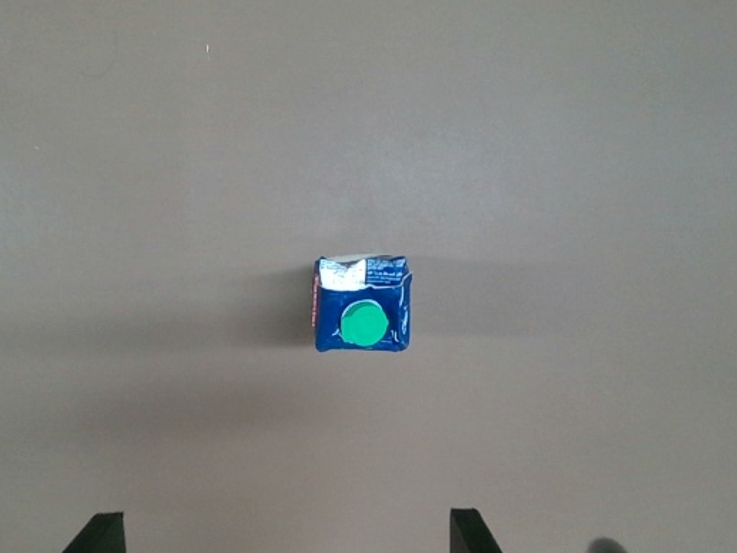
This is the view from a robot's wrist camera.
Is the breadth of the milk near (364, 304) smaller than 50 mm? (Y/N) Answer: N
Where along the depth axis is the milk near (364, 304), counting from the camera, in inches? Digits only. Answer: 15.5
